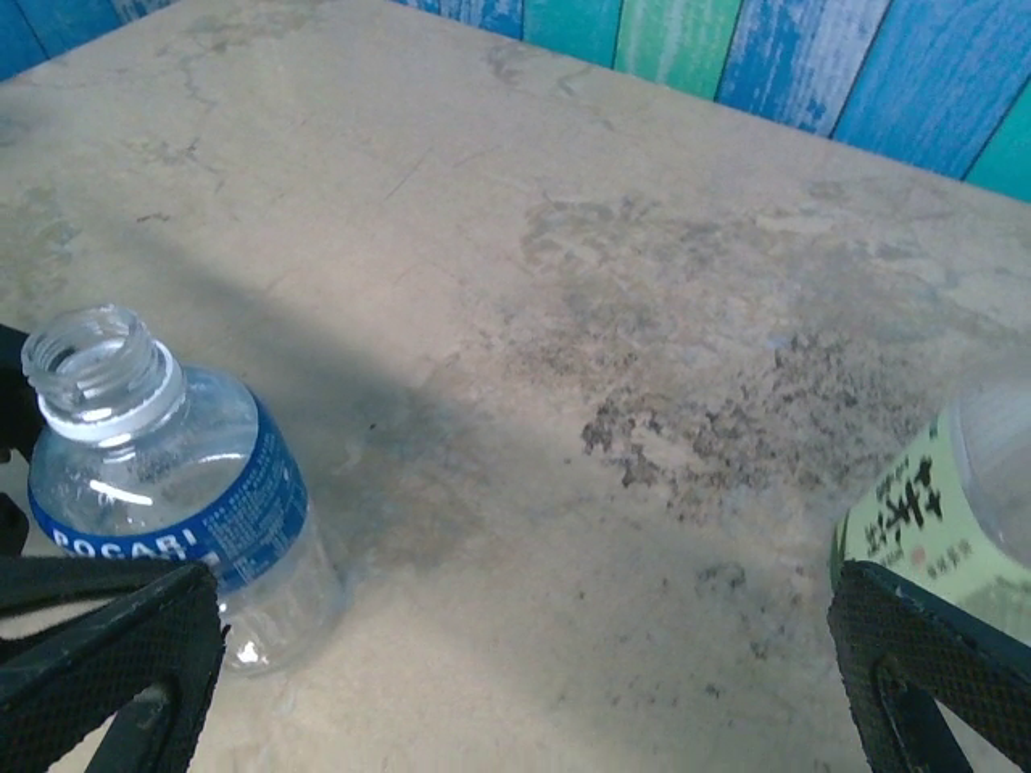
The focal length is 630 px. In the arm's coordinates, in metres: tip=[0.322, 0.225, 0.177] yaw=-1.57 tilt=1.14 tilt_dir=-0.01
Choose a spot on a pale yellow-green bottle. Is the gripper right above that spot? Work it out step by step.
Pale yellow-green bottle: pixel (943, 519)
Going straight down, the gripper lands at: (527, 754)
Offset right in the image ≈ 0.115 m
Offset up in the image ≈ 0.043 m
Image right, in the arm's axes = (cos(yaw), sin(yaw)) = (cos(-1.57), sin(-1.57)) = (0.001, -1.000)
Image up, in the arm's axes = (-sin(yaw), cos(yaw)) = (1.000, 0.001)
Move = offset right × image right + offset up × image up = 0.115 × (0.001, -1.000) + 0.043 × (1.000, 0.001) = (0.043, -0.115) m
Goal = tip + move = (0.322, 0.225) + (0.043, -0.115) = (0.365, 0.110) m
Distance to move = √(0.043² + (-0.115)²) = 0.123 m
Lined up (within 0.02 m)? 0.123 ≥ 0.02, so no
